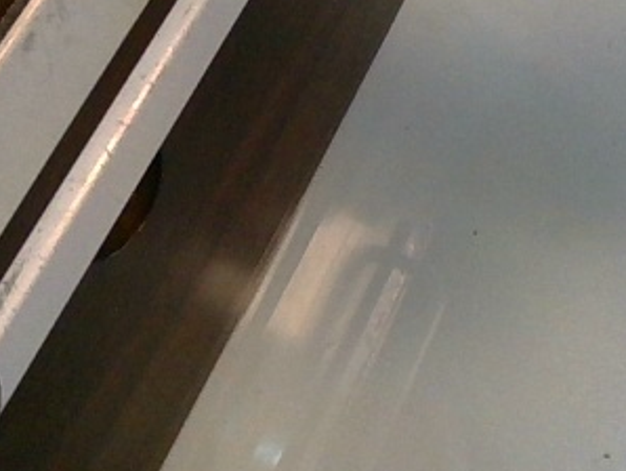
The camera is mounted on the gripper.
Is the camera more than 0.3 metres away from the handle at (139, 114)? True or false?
false
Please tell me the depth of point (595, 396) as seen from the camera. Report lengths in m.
0.290 metres
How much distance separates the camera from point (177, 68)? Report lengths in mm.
166 millimetres
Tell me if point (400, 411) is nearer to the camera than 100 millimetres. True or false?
false
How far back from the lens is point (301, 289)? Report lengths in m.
0.332 metres
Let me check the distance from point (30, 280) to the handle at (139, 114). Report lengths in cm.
3.8 centimetres
